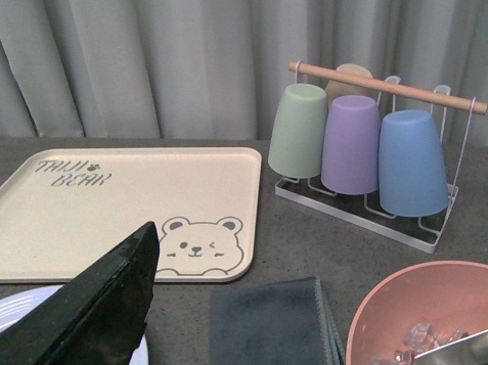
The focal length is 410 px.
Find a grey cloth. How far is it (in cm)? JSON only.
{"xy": [273, 330], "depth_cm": 39.2}
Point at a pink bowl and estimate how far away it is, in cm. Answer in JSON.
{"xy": [452, 294], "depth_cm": 35.7}
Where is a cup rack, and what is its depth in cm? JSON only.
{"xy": [361, 212], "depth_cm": 53.9}
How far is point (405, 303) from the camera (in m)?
0.35
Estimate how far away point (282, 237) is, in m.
0.52
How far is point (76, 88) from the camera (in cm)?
70.9
